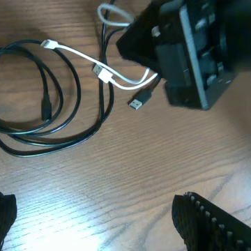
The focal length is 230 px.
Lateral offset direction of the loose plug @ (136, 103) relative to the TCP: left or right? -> Hmm, right.
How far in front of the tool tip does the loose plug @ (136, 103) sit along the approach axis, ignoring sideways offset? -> 22.0 cm along the approach axis.
